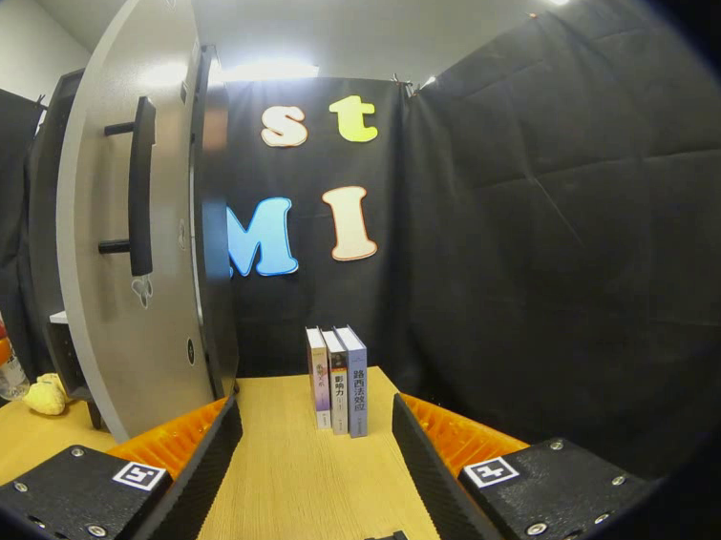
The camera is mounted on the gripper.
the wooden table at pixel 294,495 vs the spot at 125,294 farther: the wooden table at pixel 294,495
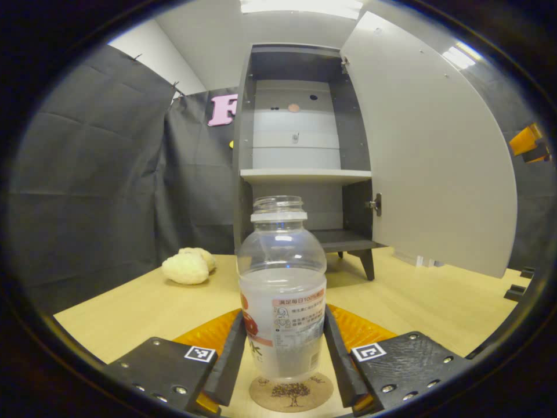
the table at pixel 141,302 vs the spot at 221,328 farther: the table at pixel 141,302
